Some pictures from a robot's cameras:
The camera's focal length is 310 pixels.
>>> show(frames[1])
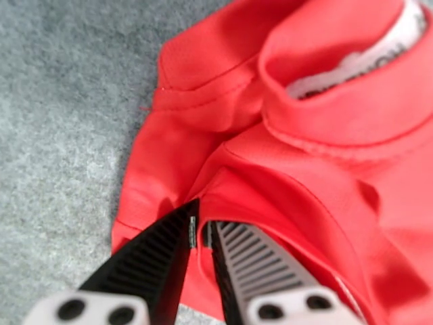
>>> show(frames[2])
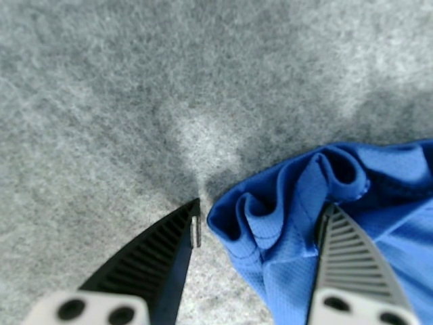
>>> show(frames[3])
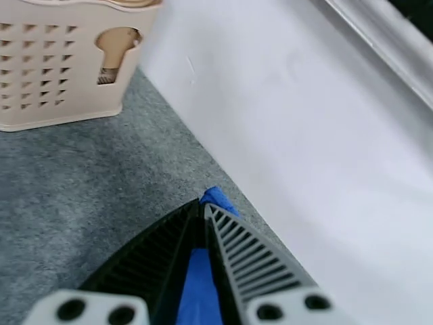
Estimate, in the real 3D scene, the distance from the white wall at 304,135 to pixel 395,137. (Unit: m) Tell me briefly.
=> 0.093 m or so.
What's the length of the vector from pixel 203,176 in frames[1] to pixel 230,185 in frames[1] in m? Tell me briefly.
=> I get 0.012 m.
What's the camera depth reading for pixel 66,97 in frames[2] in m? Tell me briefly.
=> Maybe 0.114 m.
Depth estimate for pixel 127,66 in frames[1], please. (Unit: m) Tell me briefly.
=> It's 0.112 m away.
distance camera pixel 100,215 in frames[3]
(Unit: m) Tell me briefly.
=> It's about 0.304 m away.
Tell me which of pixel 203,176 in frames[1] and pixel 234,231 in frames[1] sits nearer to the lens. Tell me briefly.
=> The closer one is pixel 234,231 in frames[1].
